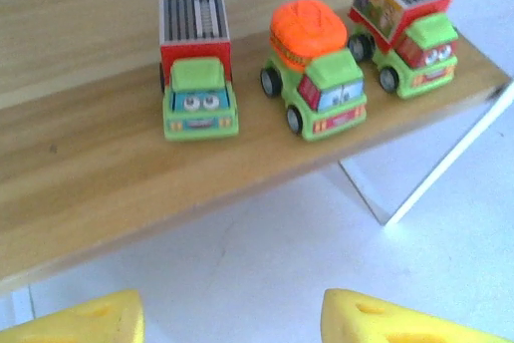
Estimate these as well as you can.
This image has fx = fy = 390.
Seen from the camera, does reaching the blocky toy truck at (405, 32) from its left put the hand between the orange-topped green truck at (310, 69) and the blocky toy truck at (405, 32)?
yes
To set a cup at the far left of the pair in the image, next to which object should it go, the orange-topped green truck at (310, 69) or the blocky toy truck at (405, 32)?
the orange-topped green truck
